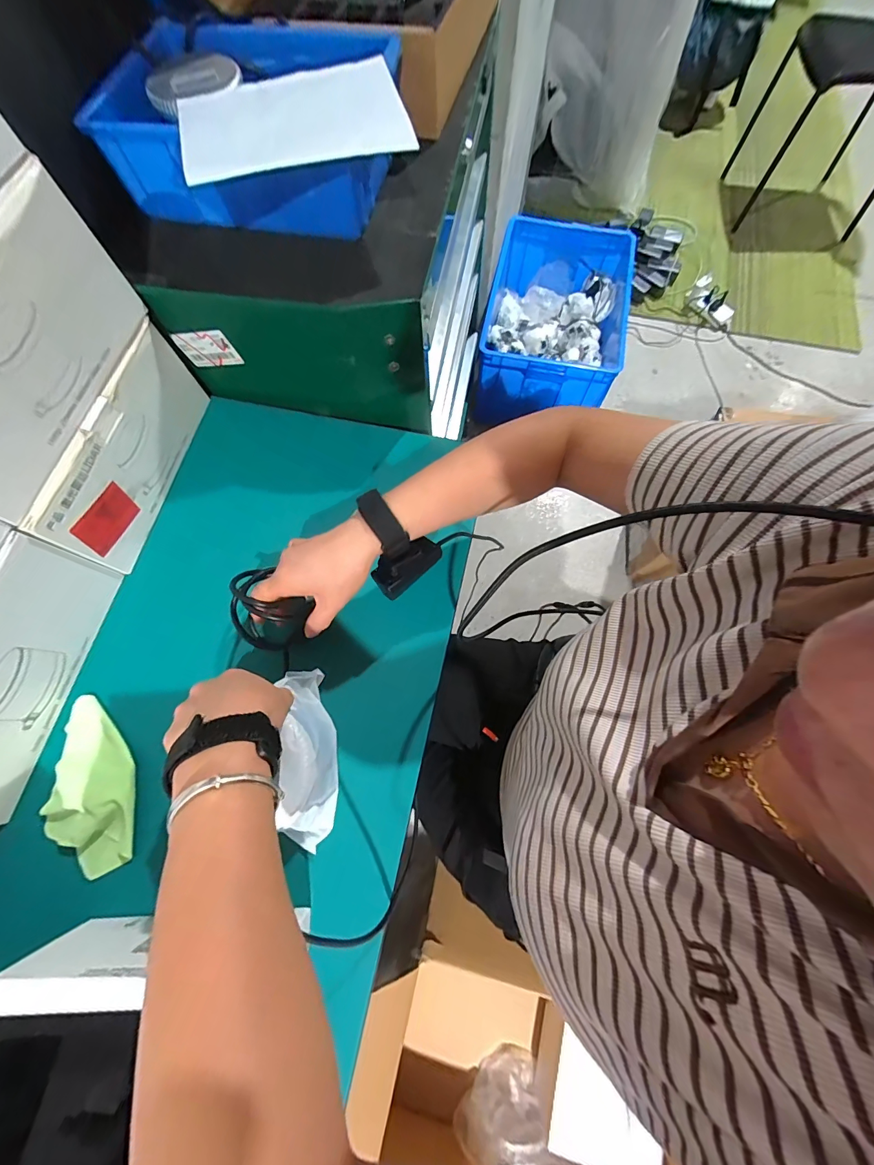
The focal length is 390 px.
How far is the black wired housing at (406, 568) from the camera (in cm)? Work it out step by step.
Opposite edges: (379, 589), (433, 541)
Real size ≈ 7.1 cm
Size in the image = √((433 − 379)² + (589 − 541)²) = 72 px
Distance = focal length × real size / size in the image = 390 × 7.1 / 72 = 38.5 cm
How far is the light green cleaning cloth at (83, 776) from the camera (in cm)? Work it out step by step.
Opposite edges: (94, 696), (86, 880)
Real size ≈ 18.2 cm
Size in the image = √((94 − 86)² + (880 − 696)²) = 184 px
Distance = focal length × real size / size in the image = 390 × 18.2 / 184 = 38.6 cm
